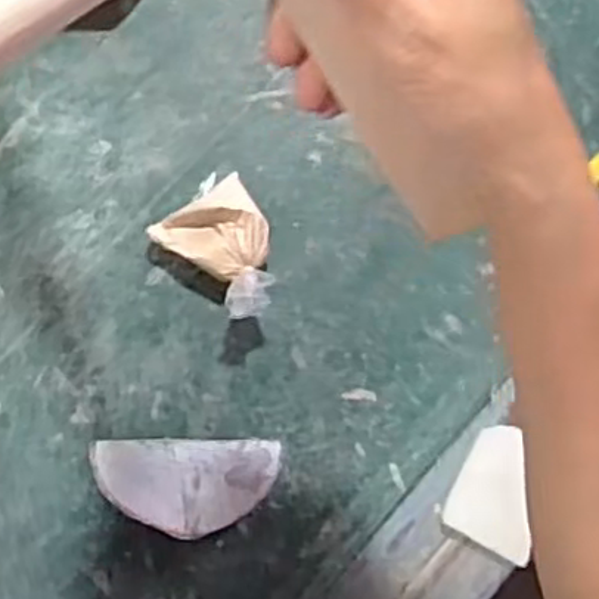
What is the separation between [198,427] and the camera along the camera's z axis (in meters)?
0.595

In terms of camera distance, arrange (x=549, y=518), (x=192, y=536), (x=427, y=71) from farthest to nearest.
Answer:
(x=192, y=536) > (x=549, y=518) > (x=427, y=71)

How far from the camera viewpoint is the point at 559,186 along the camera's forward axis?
12.19 inches

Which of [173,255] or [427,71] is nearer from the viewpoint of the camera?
[427,71]

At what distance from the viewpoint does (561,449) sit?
0.356 metres

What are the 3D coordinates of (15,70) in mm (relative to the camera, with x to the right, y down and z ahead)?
(-181, -146, 627)

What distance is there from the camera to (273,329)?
60.8 cm

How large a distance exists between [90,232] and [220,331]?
10.3cm

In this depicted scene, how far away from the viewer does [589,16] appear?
658 mm

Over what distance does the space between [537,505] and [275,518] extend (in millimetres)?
239

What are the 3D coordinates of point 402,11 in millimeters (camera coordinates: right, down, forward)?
(31, -85, 287)

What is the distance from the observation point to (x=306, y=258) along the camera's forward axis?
2.024 ft

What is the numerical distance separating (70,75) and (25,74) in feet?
0.091

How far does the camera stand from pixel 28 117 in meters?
0.621

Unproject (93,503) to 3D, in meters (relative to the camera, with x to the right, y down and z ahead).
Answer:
(-0.125, 0.125, 0.580)

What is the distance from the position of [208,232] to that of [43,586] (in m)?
0.236

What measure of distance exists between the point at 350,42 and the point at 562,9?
0.408m

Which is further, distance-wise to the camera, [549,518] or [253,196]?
[253,196]

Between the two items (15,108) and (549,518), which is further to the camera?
(15,108)

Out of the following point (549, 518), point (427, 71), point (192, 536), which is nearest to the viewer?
point (427, 71)

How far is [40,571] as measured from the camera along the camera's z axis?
1.875 ft

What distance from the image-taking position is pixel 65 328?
59.7 centimetres

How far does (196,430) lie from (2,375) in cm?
12.3
